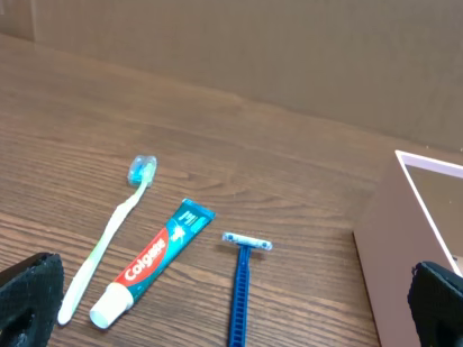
Q: What's the left-right separation from the fingertips to the tube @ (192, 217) in centimeters?
A: 3.8 cm left.
Q: if the hand moves 40 cm straight ahead, does it still fall short of the tube
A: Nope.
